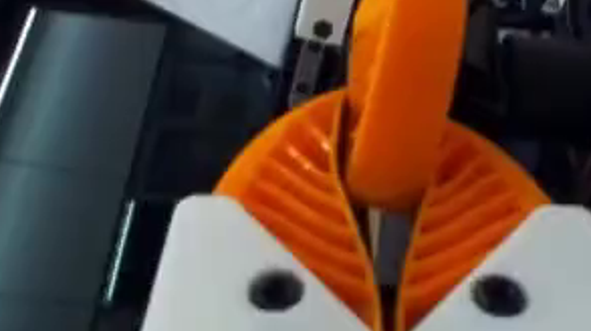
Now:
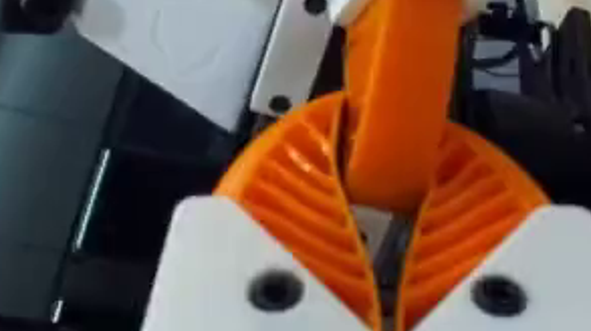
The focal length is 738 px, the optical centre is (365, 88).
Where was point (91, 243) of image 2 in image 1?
[121, 295]
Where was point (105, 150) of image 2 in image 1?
[130, 202]
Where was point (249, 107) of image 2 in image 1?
[294, 36]
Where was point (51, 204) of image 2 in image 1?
[81, 254]
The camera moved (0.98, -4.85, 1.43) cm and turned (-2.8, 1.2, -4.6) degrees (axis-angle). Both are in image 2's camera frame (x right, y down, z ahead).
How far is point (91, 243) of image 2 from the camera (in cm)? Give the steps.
Same point in image 1: (121, 295)
Lens distortion: small
Corrected for the turn = (121, 295) rotated by (2.8, -1.2, 4.6) degrees = (92, 237)
Disparity in y = 237 - 243 = -6 px, too small to triangulate
Depth ≈ 352.1 cm
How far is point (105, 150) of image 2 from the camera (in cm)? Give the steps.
Same point in image 1: (130, 202)
Lens distortion: small
Corrected for the turn = (130, 202) rotated by (2.8, -1.2, 4.6) degrees = (107, 146)
Disparity in y = 146 - 150 = -4 px, too small to triangulate
Depth ≈ 374.9 cm
